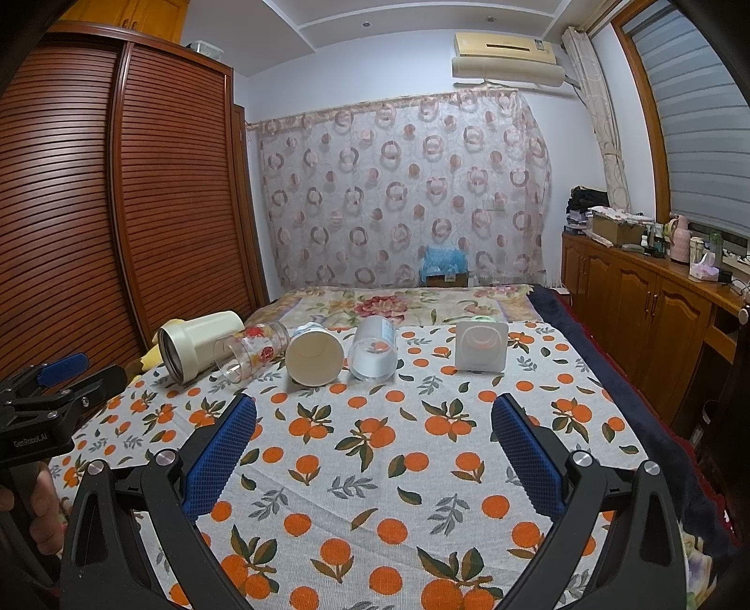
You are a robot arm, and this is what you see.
Prompt: Which arrow key, right or left, moves a cursor on this image from the cream tumbler toward the striped paper cup at (314, 354)? Answer in JSON.
Response: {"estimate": "right"}

Prompt: If a caption for this image read 'the cream tumbler is on the right, the frosted plastic cup at (374, 350) is on the left', would the caption contain an error? Answer in JSON.
Response: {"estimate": "yes"}

